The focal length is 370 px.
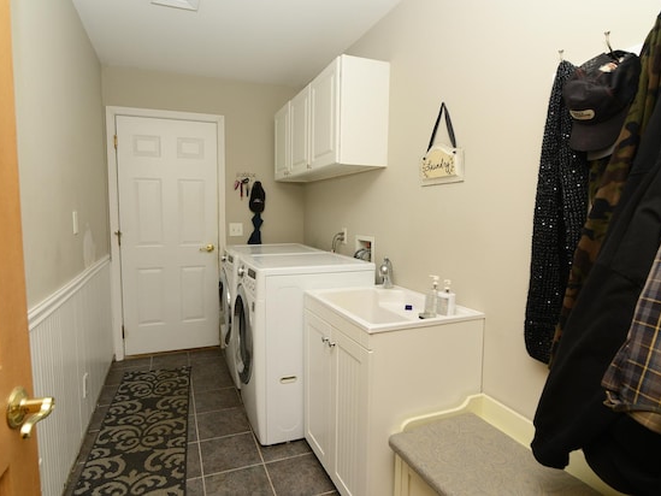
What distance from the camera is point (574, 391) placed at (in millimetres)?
846

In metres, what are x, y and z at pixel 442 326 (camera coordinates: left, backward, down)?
(-0.45, -1.54, 0.32)

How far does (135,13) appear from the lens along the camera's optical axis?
223cm

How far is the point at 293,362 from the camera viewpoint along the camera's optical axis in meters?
2.03

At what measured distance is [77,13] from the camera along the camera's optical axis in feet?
7.23

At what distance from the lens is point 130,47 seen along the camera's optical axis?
8.71 feet

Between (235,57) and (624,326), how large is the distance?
2.96m

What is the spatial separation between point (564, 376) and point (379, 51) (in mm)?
2114

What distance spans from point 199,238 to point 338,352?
7.12 feet

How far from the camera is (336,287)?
2.11 m

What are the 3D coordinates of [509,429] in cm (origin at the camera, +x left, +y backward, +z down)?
(-70, -149, 71)

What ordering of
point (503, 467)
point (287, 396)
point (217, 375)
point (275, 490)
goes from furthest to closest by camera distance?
1. point (217, 375)
2. point (287, 396)
3. point (275, 490)
4. point (503, 467)

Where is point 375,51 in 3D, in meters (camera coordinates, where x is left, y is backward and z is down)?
(-0.28, -2.38, -1.25)

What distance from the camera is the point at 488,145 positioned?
1589 mm

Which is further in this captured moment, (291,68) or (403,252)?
(291,68)

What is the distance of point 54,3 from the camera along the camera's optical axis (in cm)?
174

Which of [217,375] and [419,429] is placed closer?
[419,429]

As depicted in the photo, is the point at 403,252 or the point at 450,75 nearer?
the point at 450,75

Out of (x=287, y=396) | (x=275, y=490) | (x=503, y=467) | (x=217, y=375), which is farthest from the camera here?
(x=217, y=375)

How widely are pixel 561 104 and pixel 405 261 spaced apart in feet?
3.60

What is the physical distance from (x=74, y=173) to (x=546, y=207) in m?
2.33

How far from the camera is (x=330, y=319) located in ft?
5.61

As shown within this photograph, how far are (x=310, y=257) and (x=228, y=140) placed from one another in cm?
158
